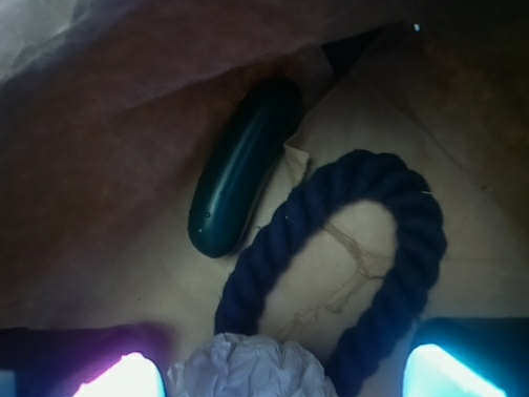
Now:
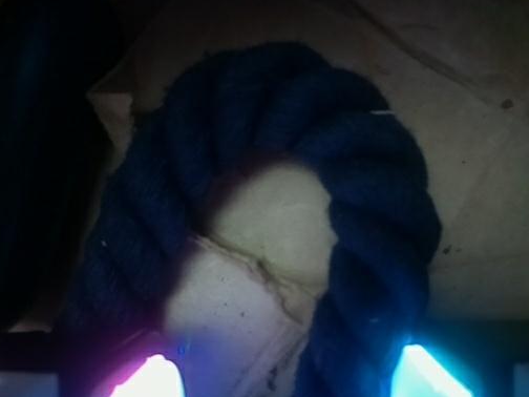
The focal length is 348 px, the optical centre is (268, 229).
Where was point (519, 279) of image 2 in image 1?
[470, 269]
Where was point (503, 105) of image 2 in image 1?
[482, 187]
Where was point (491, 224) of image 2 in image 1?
[463, 242]
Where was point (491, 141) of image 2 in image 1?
[472, 205]
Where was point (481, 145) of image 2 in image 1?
[466, 206]
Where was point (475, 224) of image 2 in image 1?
[456, 241]
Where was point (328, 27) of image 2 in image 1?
[405, 130]
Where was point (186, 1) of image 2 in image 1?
[332, 96]
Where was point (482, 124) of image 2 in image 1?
[469, 196]
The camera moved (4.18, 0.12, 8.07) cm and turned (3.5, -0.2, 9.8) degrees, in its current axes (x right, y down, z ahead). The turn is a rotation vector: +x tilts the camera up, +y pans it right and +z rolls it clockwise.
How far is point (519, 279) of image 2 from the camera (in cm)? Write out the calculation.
In image 1: (470, 269)
Lens distortion: too large to triangulate
Depth by eye ≈ 6.2 cm
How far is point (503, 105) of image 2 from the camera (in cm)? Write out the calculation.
In image 1: (482, 187)
Lens distortion: too large to triangulate
Depth by eye ≈ 6.9 cm
